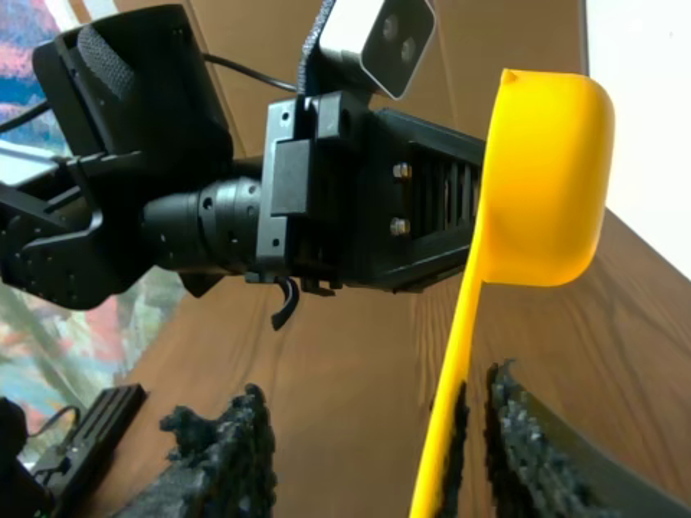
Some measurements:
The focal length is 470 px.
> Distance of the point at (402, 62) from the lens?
0.199 m
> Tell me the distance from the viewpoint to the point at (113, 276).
0.227 m
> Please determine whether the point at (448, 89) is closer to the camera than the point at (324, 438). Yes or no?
no
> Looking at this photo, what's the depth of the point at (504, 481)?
0.064 m
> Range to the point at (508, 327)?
0.580 m
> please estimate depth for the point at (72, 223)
0.232 m
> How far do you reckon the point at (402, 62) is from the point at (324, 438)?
0.417 m
